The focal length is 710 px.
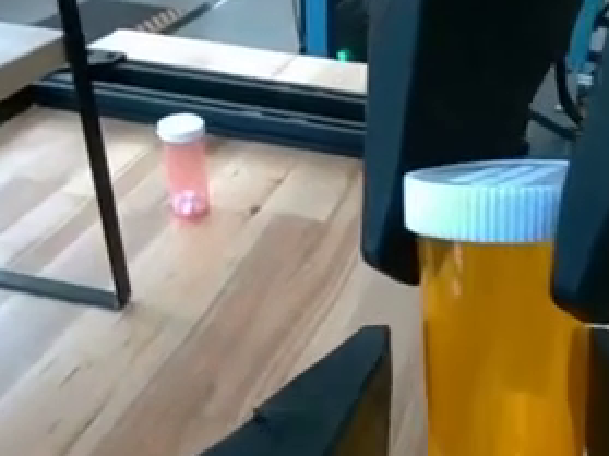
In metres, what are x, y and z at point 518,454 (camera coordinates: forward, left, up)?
(0.087, -0.027, -0.029)

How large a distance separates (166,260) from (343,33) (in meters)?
1.392

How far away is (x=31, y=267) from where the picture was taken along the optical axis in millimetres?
432

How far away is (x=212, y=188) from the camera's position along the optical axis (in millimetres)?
500

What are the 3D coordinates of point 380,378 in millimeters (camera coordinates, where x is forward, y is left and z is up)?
(86, -9, -18)

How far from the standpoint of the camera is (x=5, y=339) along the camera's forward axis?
15.10 inches

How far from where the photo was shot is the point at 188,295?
405 mm

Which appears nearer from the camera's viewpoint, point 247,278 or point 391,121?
point 391,121

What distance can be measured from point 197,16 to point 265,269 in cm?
282.1

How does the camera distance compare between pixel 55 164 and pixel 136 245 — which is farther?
pixel 55 164

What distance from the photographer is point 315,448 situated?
0.067 m

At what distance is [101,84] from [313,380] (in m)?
0.566

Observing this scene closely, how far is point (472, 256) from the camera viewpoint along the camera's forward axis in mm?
83

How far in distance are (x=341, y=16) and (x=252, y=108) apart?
120.2 cm

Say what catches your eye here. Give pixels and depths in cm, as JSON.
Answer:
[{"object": "orange medicine bottle", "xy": [492, 430], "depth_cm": 8.7}]

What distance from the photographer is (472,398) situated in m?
0.087

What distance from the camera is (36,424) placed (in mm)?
334
